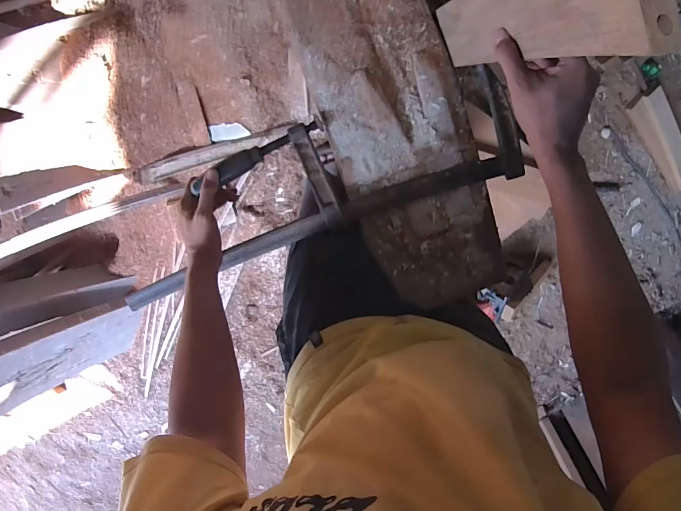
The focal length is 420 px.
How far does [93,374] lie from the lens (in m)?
1.401

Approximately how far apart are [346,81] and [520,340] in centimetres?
133.8

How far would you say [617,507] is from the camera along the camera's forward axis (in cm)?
21.9

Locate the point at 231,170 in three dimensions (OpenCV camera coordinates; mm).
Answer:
(-157, -123, 571)

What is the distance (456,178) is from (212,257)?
36.4 cm

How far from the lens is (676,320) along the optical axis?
1.493m

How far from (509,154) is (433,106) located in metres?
0.127

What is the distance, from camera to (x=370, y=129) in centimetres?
56.3

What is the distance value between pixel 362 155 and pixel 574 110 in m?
0.312

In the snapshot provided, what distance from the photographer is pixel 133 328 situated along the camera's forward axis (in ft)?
4.377

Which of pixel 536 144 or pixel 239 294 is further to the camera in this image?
pixel 239 294

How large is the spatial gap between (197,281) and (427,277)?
0.361m

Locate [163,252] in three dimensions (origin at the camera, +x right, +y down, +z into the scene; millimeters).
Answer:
(-540, -19, 1179)

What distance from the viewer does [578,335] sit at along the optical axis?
0.337 metres

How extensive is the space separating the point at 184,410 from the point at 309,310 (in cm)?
20.3

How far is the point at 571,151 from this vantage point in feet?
1.118

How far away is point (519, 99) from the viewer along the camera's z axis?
34.6 centimetres

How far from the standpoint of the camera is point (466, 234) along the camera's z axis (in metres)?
0.634

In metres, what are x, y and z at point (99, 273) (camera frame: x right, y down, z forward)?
(-0.764, 0.036, 1.144)
